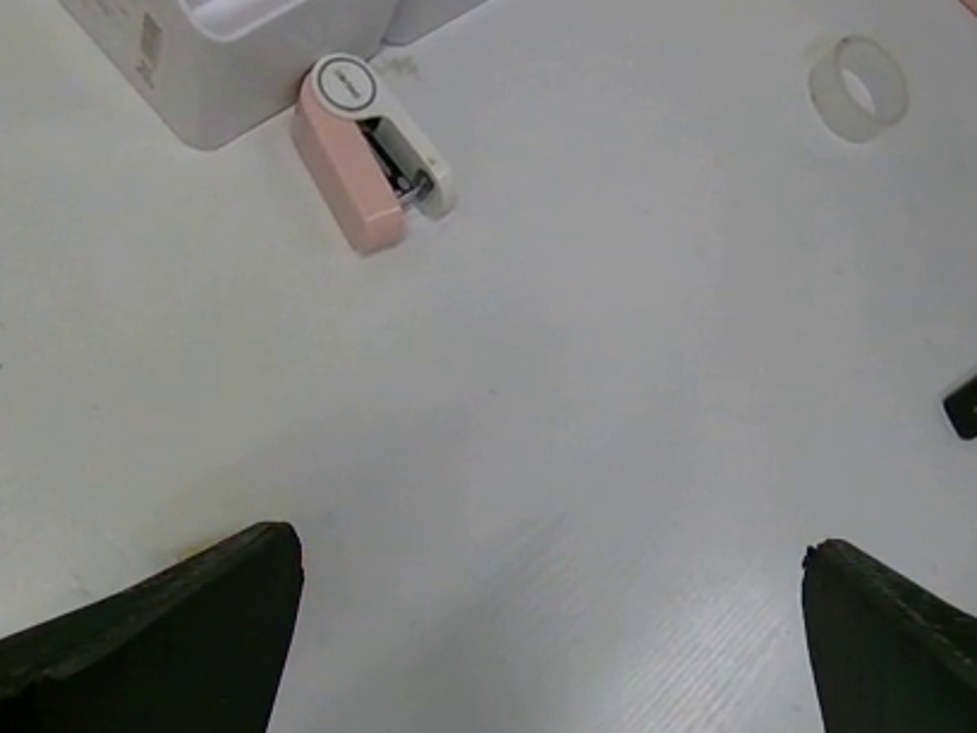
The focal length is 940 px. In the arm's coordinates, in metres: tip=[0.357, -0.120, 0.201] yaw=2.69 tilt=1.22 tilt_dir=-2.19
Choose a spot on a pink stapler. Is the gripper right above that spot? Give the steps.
Pink stapler: at (374, 164)
Spot straight below the gripper: (325, 651)
Offset right in the picture ≈ -0.003 m
Offset up in the picture ≈ 0.170 m
Picture right, in the arm's axes = (cos(yaw), sin(yaw)) = (cos(2.69), sin(2.69)) = (-0.900, 0.436)
Picture up, in the arm's axes = (-sin(yaw), cos(yaw)) = (-0.436, -0.900)
Move = offset right × picture right + offset up × picture up = -0.003 × (-0.900, 0.436) + 0.170 × (-0.436, -0.900) = (-0.071, -0.154) m
Target = tip + move = (0.357, -0.120) + (-0.071, -0.154) = (0.286, -0.274) m
Length of the move = √((-0.071)² + (-0.154)²) = 0.170 m
Lined up (within 0.02 m)? 0.170 ≥ 0.02, so no
